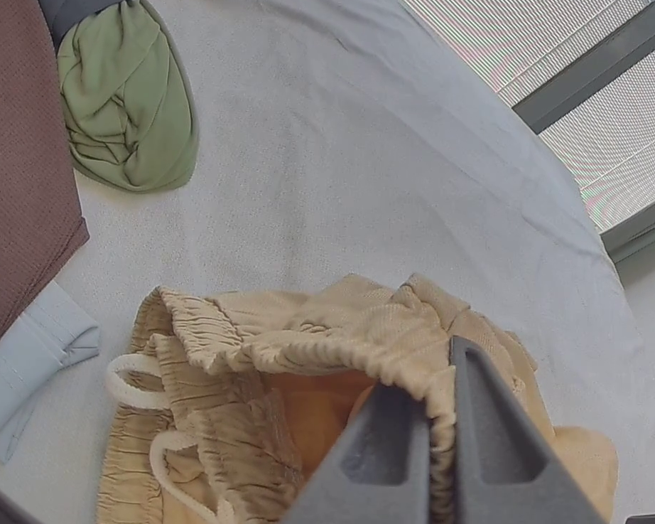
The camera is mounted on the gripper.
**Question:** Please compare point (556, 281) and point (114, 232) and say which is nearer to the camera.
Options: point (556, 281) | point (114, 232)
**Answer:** point (114, 232)

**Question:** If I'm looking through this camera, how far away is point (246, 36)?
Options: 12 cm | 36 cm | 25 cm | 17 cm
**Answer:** 36 cm

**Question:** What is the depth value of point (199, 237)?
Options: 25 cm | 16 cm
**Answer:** 25 cm

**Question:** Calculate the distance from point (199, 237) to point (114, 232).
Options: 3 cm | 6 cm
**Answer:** 6 cm

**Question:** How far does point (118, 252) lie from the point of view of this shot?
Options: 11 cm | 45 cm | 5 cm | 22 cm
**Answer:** 22 cm

